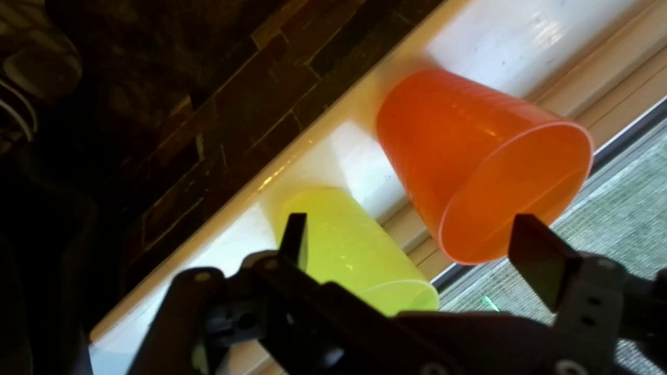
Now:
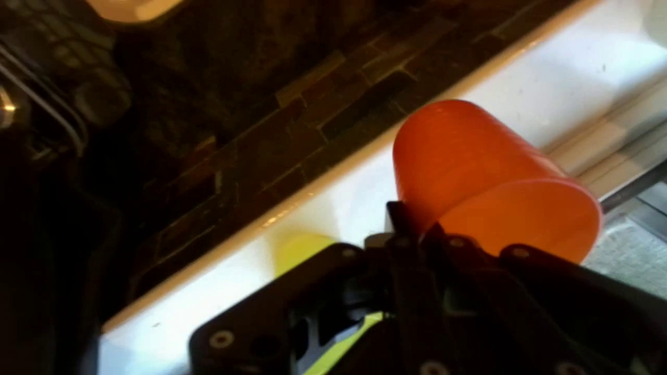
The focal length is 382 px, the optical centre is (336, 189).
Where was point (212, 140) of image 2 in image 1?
[188, 101]
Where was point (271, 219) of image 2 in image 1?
[266, 179]
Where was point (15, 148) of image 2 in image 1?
out of view
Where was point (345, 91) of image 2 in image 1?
[332, 15]
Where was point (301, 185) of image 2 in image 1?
[296, 134]
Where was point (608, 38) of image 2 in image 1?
out of view
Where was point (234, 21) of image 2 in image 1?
out of view
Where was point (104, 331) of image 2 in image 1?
[92, 339]
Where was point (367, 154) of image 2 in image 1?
[374, 79]
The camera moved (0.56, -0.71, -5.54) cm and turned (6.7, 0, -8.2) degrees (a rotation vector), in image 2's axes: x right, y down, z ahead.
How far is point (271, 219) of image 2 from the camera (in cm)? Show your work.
Match in image 1: (266, 179)
Lens distortion: small
Without the rotation = (266, 179) rotated by (-6.7, 0, 8.2) degrees = (265, 214)
Shift in x = 265 - 271 = -6 px, too small to triangulate
Depth by eye ≈ 27.7 cm
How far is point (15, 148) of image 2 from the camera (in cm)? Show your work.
Match in image 1: out of view, so can't triangulate
Depth by eye ≈ 34.4 cm
